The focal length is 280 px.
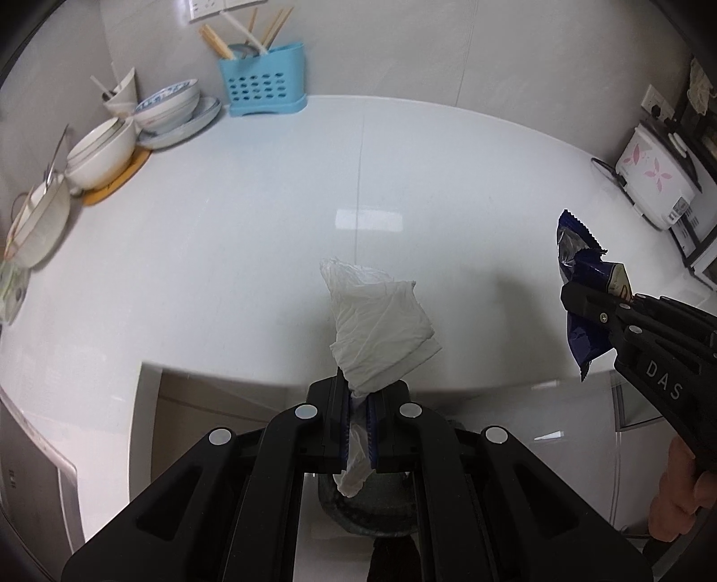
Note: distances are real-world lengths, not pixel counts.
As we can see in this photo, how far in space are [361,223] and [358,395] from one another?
223mm

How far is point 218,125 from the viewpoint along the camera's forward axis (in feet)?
1.353

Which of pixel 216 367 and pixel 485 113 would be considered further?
pixel 485 113

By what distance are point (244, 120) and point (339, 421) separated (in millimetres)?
541

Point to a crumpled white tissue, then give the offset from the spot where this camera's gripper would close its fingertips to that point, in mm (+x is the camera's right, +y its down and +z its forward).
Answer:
(381, 331), offset (9, -21, -33)

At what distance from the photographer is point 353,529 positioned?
1.256 ft

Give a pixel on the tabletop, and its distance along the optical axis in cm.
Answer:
(269,224), 28.3 cm

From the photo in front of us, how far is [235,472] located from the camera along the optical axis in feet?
0.184

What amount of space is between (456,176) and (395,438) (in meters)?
0.356

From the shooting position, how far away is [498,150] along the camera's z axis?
0.388 meters

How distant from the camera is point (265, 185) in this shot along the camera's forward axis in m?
0.315

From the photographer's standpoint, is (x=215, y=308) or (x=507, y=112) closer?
(x=215, y=308)

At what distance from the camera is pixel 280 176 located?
0.323 m

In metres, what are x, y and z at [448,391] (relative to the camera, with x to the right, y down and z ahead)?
(0.075, 0.079, 0.206)

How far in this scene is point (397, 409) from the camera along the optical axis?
0.253 ft

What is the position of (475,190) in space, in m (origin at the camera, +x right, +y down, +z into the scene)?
(0.158, -0.137, 0.323)

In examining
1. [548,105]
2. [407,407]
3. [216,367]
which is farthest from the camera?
[548,105]

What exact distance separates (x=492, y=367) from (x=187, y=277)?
0.307 metres

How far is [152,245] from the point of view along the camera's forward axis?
0.886ft
